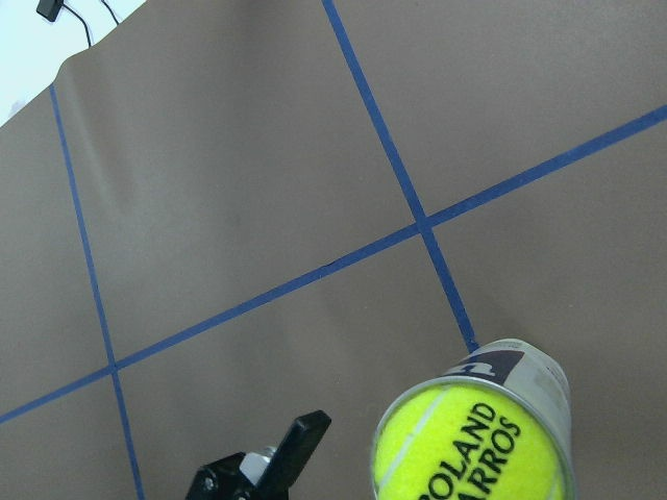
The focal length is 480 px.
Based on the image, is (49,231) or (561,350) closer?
(561,350)

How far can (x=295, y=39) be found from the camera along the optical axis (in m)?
0.487

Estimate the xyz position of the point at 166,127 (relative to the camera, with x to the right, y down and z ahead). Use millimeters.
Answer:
(-193, -139, 555)

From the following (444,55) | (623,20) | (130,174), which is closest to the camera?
(623,20)

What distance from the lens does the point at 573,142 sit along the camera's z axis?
14.43 inches

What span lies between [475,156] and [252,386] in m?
0.301

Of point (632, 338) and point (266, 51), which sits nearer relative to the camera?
point (632, 338)

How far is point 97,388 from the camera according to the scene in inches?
22.47

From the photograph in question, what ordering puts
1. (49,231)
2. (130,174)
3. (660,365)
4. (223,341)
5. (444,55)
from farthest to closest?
(49,231), (130,174), (223,341), (444,55), (660,365)

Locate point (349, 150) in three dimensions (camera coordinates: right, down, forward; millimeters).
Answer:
(15, -91, 450)

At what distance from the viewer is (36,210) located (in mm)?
648

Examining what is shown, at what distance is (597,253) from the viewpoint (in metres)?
0.353

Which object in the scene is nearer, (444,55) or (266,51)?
(444,55)

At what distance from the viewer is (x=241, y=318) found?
48.8 cm

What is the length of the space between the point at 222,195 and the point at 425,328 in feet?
0.837

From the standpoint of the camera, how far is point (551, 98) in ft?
1.234

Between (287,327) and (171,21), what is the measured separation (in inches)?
15.26

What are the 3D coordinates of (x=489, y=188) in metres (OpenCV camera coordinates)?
(0.127, -0.049, 0.391)

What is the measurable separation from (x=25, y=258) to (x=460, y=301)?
22.88 inches

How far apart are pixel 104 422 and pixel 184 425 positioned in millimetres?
123

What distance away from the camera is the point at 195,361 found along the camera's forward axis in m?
0.509

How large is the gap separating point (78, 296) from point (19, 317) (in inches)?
4.81

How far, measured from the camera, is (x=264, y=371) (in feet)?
1.546
